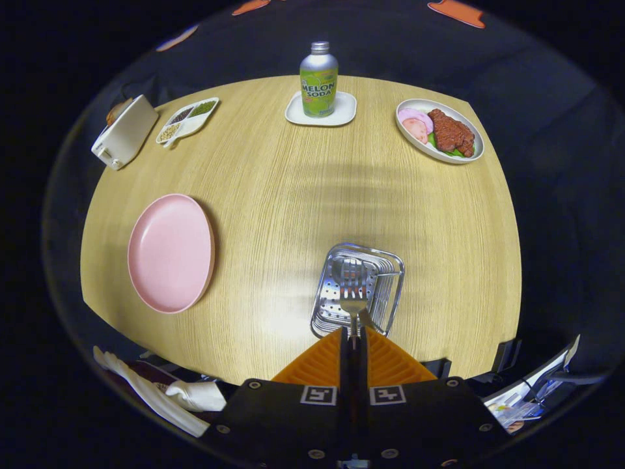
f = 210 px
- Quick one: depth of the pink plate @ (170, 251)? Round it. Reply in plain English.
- The pink plate @ (170, 251) appears at a camera distance of 12 in.
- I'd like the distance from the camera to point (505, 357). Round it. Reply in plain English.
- The z-distance from the camera to point (505, 357) is 7 in.
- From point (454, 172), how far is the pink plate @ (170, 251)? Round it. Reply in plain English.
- Measured in 3D, the distance from point (454, 172) to the pink plate @ (170, 251) is 20 in.
